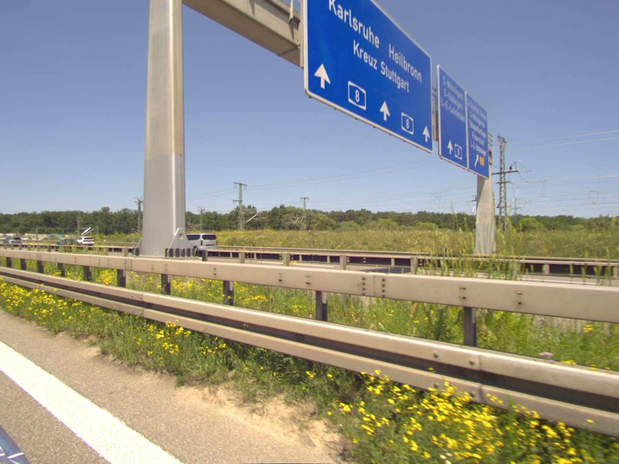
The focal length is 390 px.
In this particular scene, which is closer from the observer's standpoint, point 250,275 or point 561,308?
point 561,308

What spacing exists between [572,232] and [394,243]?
1303cm

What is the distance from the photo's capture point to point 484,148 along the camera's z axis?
24.3 metres

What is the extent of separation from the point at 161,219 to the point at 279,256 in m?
2.47

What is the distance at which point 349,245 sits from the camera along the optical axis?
37106 mm

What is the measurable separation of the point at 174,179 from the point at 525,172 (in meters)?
43.4

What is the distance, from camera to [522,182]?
4205cm

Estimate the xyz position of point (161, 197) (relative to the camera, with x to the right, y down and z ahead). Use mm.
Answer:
(-2964, -679, 7567)

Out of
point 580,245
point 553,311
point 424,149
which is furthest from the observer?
point 580,245

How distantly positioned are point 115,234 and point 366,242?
5294 centimetres

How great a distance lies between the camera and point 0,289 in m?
7.93

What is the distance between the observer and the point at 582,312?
2276 mm

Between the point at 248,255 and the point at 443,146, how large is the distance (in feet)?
43.7

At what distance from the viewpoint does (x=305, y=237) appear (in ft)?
136

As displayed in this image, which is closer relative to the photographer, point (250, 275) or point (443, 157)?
point (250, 275)

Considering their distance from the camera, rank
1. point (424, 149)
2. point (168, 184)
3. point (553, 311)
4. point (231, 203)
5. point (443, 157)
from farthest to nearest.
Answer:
point (231, 203) → point (443, 157) → point (424, 149) → point (168, 184) → point (553, 311)

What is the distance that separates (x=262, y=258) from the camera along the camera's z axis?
8159 millimetres

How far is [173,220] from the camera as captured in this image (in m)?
7.39

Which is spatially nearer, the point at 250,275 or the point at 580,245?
the point at 250,275

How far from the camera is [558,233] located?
2963 centimetres

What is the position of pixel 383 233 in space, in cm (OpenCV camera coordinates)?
(699, 18, 3703)

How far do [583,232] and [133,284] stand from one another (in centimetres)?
3057

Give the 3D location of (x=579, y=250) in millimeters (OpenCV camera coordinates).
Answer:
(18040, 1189, 26827)
